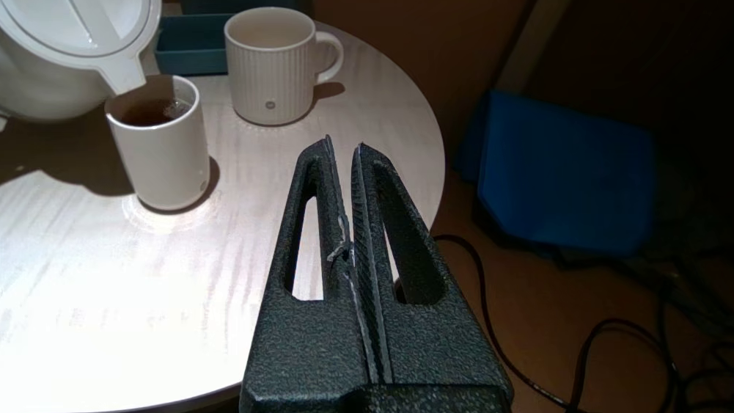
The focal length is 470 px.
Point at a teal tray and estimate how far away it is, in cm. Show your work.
Position in the image: (193, 42)
Edges: (192, 15), (192, 75)
Size in pixels = 75 - 15 = 60 px
True size ≈ 7.6 cm
Distance from the camera = focal length · true size / size in pixels = 470 · 7.6 / 60 = 59.5 cm
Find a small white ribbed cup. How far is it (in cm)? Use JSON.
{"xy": [270, 78], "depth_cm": 45.3}
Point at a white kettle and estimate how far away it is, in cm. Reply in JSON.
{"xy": [53, 20], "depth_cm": 28.6}
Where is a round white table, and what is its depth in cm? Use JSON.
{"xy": [61, 290], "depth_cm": 35.7}
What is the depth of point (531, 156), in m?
0.715
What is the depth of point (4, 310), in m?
0.344
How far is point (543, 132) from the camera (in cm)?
72.8
